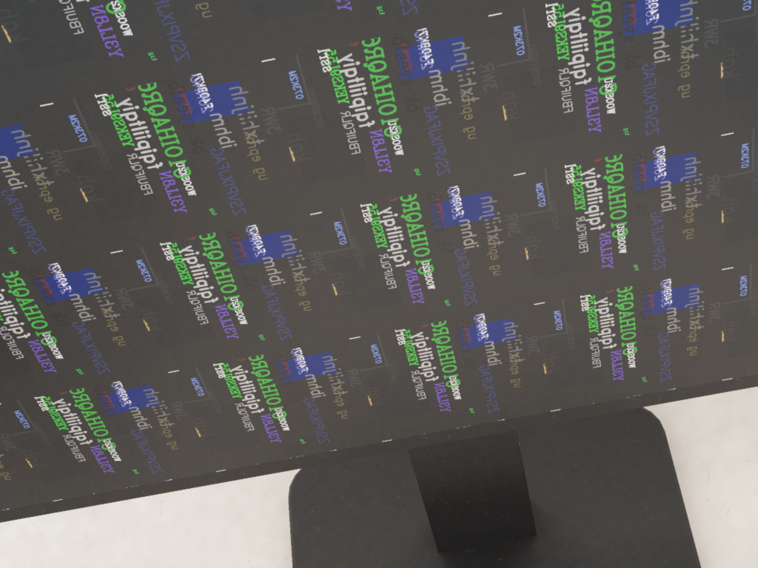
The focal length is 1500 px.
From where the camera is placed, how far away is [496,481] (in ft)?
2.55

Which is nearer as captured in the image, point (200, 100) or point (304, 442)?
point (200, 100)

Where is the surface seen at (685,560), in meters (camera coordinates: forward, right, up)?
(0.798, 0.163, -0.147)

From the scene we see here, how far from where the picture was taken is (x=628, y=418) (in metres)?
0.86

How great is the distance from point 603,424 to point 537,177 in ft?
0.99

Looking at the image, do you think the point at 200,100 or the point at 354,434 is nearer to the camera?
the point at 200,100

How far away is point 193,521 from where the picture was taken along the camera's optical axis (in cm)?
88.1

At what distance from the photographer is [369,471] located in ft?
2.85

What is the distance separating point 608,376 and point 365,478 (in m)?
0.21

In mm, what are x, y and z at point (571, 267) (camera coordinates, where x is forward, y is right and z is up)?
(638, 82, 7)

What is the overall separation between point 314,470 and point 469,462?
0.468ft

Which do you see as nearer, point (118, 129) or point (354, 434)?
point (118, 129)

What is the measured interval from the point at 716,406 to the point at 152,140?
43.4 cm

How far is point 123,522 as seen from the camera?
0.89m

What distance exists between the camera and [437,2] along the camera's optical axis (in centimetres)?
52.4

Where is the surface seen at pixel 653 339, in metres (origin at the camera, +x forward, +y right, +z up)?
(0.682, 0.125, -0.025)

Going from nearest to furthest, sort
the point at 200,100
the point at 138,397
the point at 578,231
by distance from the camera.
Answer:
the point at 200,100 → the point at 578,231 → the point at 138,397

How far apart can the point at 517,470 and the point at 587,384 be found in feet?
0.29

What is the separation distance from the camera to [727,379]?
712 millimetres

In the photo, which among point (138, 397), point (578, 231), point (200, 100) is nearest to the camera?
point (200, 100)

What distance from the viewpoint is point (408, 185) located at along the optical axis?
1.941ft

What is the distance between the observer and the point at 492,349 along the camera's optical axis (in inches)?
26.63

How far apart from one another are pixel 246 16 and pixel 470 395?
0.25m
